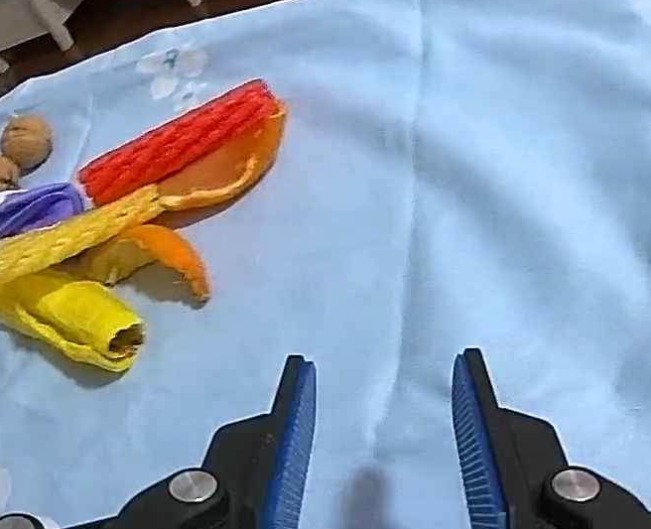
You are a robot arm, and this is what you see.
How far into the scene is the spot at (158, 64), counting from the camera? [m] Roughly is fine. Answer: ~0.34 m
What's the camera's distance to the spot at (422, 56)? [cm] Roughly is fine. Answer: ~28 cm
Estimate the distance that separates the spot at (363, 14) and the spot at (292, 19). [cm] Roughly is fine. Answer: ~4 cm
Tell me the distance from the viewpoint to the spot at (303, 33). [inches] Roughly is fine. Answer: ~12 in
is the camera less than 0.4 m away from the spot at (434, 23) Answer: yes
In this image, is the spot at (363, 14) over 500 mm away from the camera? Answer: no
